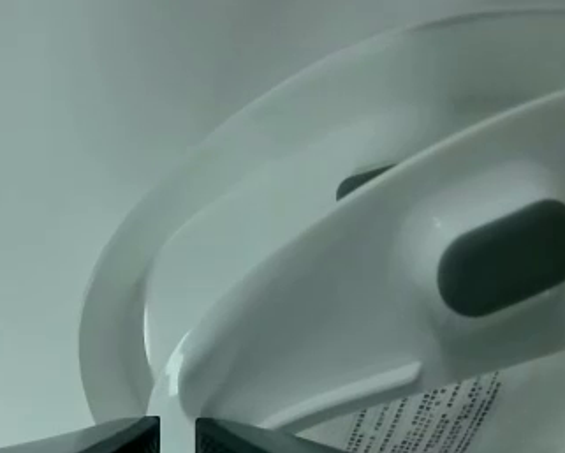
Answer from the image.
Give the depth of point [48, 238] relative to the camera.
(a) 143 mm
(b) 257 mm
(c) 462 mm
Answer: a
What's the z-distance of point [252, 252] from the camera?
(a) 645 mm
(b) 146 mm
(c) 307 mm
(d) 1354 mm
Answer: b
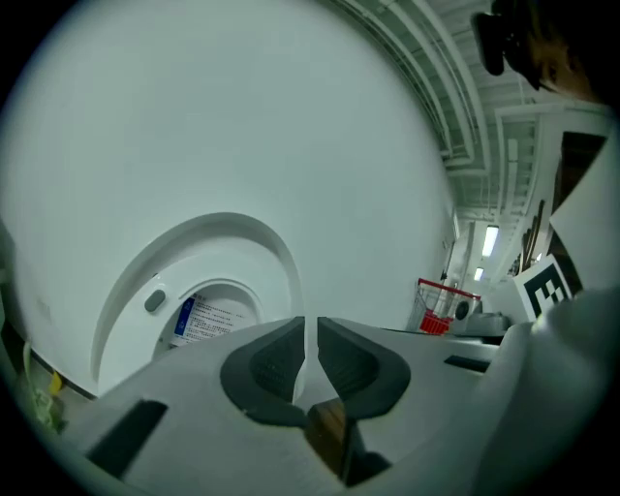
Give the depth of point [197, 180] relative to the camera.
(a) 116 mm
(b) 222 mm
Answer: b
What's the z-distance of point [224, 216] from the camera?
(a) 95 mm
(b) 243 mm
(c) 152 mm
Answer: b
